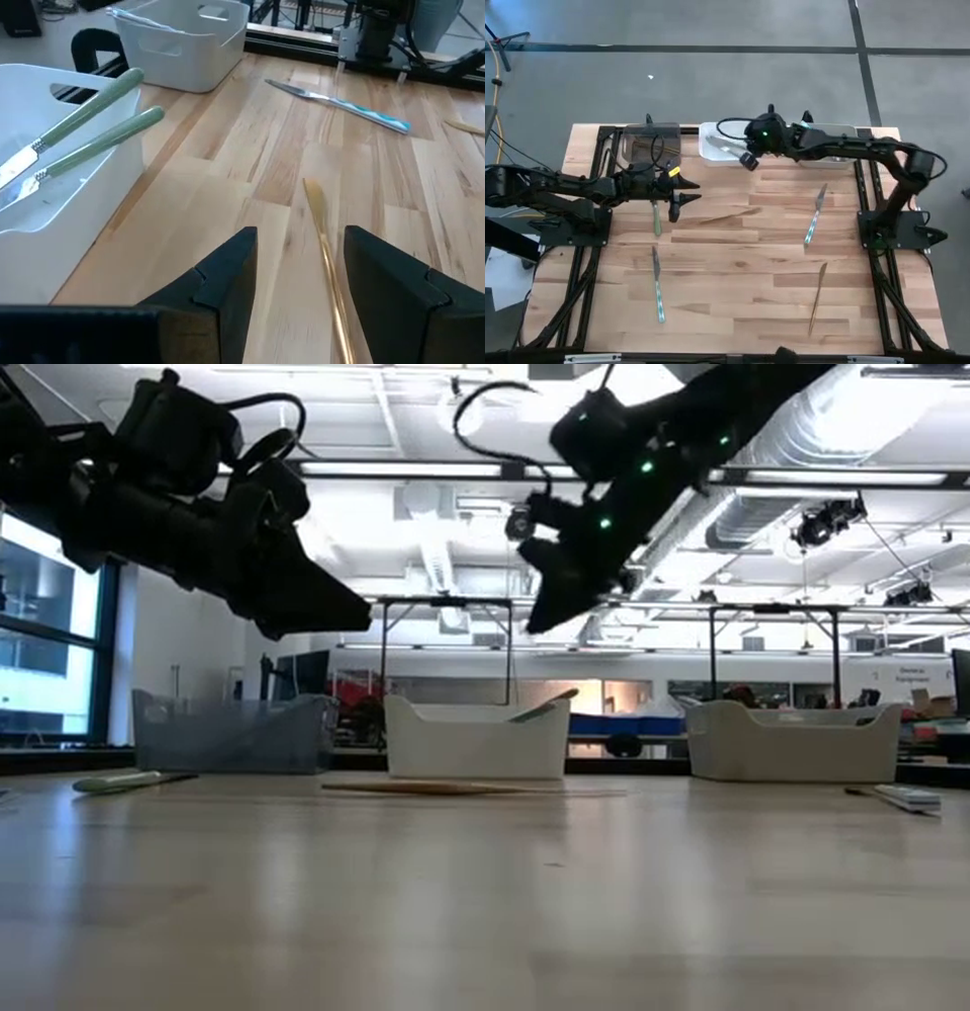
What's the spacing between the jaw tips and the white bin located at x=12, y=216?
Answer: 26.7 centimeters
